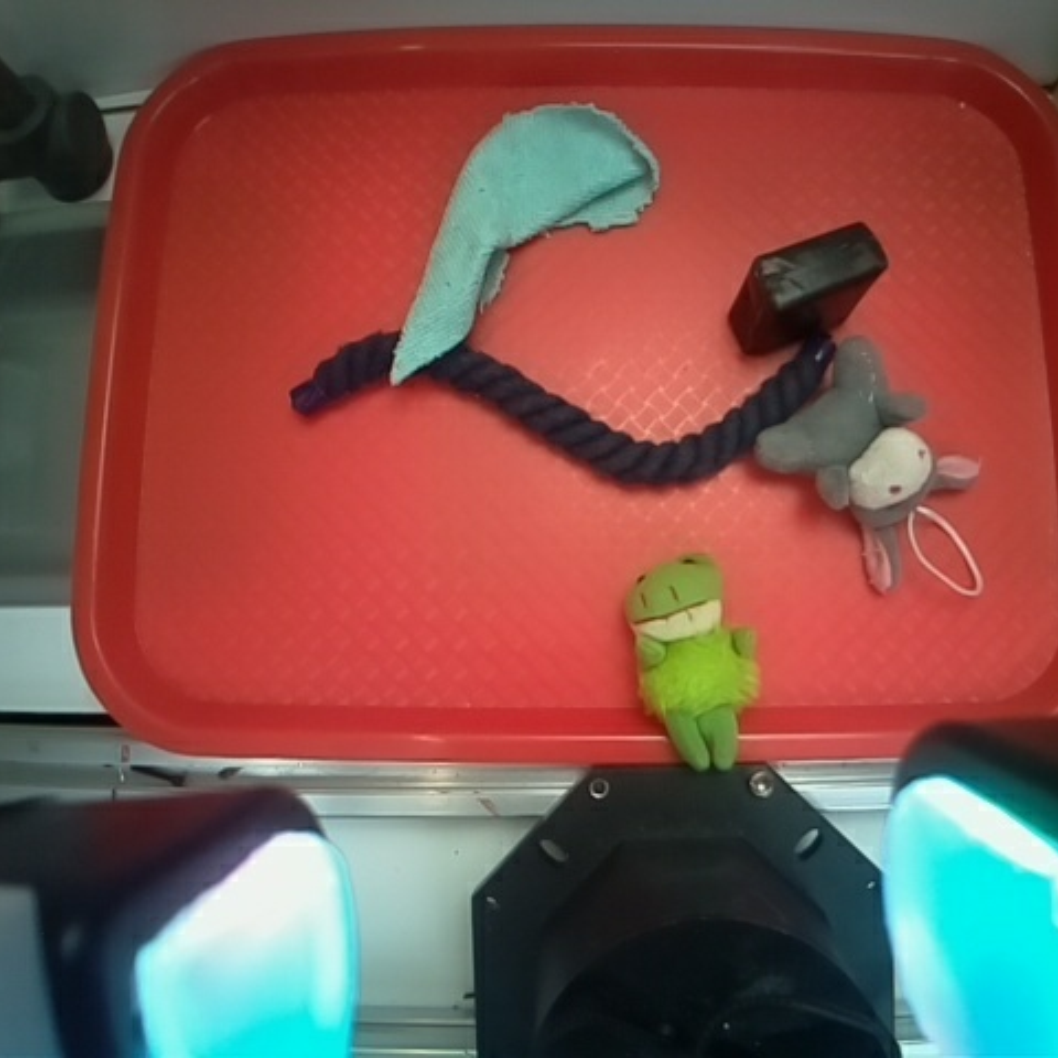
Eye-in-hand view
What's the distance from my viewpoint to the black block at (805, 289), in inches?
I'd estimate 10.1 inches.
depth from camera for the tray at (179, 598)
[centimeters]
The camera is 28.7 centimeters from the tray at (179, 598).
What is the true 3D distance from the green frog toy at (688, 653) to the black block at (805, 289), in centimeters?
Around 13.5 centimeters, point to point.
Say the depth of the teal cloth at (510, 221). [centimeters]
It's roughly 28.8 centimeters from the lens.
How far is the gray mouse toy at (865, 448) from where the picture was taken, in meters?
Roughly 0.265 meters.
